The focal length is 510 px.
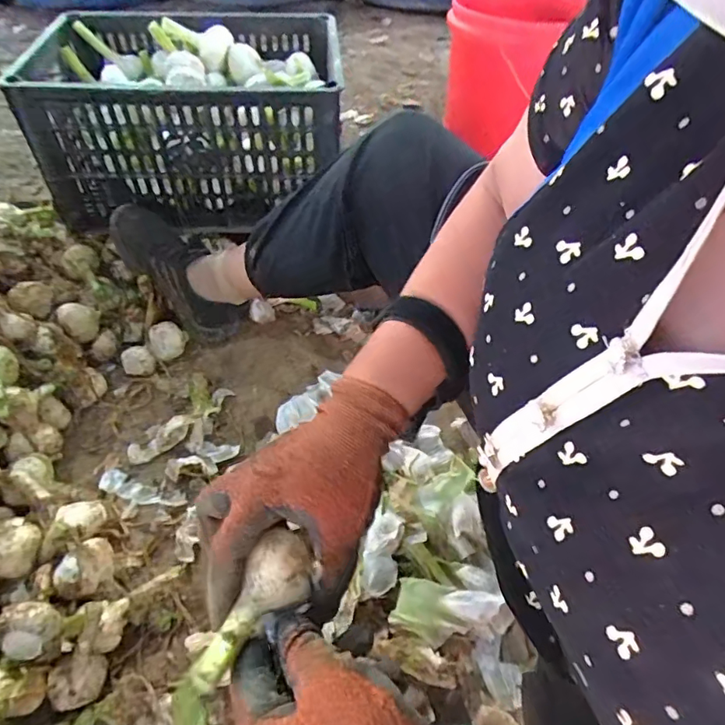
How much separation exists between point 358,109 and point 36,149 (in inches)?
24.58

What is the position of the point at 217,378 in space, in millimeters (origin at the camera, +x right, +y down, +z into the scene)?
(-217, 24, 757)

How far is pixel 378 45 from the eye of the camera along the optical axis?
143.7 centimetres

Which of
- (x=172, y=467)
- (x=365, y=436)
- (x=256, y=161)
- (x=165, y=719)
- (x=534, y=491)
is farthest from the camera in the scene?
(x=256, y=161)

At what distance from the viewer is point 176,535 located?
0.57 m

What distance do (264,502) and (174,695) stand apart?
1.107 feet

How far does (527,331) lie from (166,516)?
53.1cm

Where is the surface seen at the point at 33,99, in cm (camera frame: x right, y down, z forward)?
(-42.7, -34.1, 65.8)

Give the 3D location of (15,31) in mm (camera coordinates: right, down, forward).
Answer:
(-975, -931, 1430)

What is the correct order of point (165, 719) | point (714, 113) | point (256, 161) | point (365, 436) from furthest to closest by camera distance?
1. point (256, 161)
2. point (165, 719)
3. point (365, 436)
4. point (714, 113)

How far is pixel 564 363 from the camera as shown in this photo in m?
0.17

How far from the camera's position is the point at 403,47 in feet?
4.47

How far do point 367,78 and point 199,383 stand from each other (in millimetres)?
931

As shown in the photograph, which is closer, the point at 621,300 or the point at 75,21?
the point at 621,300

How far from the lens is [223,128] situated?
70.9 centimetres

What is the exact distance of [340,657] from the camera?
0.23 m

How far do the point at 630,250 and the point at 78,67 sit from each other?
3.127 ft

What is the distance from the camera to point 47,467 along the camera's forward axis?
1.956 feet

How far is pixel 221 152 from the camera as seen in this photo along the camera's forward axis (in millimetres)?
749

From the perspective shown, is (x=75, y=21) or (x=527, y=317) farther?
(x=75, y=21)

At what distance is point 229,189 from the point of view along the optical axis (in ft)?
2.56

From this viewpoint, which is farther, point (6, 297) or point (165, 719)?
point (6, 297)

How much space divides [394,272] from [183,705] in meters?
0.49
